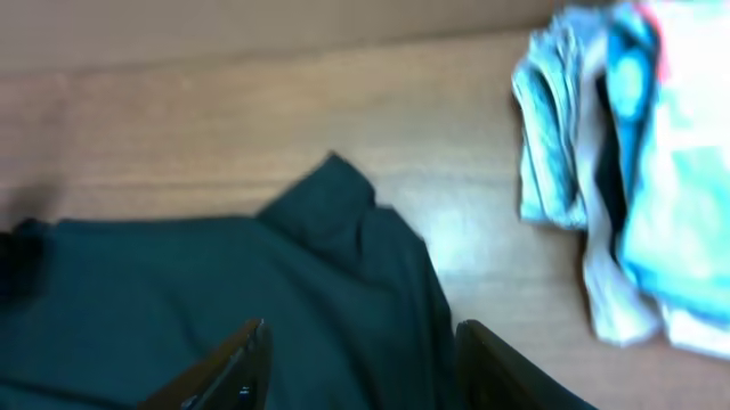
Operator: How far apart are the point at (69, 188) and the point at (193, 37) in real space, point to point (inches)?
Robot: Best guess: 10 inches.
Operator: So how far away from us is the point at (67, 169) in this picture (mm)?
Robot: 461 millimeters, roughly.
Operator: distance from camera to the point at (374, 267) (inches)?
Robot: The point at (374, 267) sits about 14 inches away.
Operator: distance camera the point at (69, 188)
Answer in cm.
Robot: The depth is 45 centimeters.
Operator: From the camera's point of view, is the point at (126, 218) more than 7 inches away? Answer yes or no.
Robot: Yes.
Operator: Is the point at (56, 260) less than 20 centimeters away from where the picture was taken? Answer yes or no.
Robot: No.
